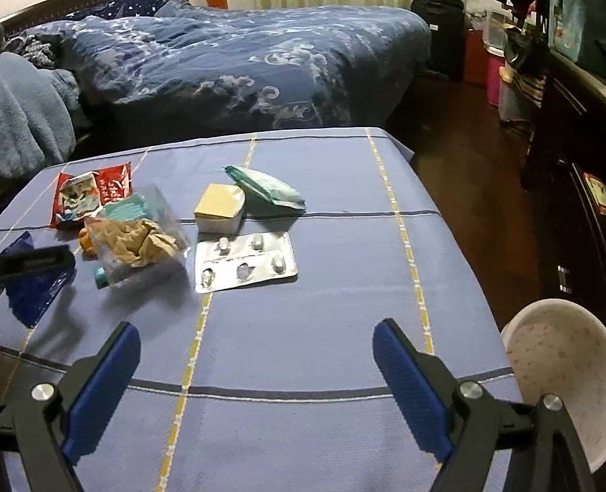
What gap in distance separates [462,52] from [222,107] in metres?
2.473

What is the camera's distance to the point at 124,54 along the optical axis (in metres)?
0.621

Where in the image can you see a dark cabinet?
(569, 214)

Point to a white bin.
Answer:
[569, 370]

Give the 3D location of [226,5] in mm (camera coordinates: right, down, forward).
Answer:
(-657, -2329, 2429)

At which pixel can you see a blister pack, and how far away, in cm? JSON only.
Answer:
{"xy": [247, 262], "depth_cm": 25.6}

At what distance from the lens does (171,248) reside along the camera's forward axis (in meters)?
0.214

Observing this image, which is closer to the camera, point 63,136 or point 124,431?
point 124,431

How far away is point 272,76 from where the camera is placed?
497 mm

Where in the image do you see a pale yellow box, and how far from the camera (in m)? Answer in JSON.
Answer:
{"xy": [220, 207], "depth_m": 0.278}

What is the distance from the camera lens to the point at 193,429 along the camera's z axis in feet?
0.530

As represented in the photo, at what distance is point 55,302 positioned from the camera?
0.223 metres

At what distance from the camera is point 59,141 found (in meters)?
0.575

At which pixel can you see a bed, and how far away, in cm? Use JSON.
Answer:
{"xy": [247, 59], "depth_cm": 53.6}

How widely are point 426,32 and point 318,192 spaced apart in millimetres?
1590

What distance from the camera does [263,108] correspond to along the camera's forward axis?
495 millimetres

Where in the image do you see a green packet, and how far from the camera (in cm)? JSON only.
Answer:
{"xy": [265, 191], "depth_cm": 27.8}

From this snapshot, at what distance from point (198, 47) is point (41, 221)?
58.7cm

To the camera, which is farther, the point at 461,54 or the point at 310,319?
the point at 461,54

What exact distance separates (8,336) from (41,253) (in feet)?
0.344

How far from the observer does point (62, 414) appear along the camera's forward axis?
55mm

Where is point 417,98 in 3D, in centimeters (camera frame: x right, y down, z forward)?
(79.8, -97.4, 193.1)

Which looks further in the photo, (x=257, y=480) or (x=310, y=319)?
(x=310, y=319)
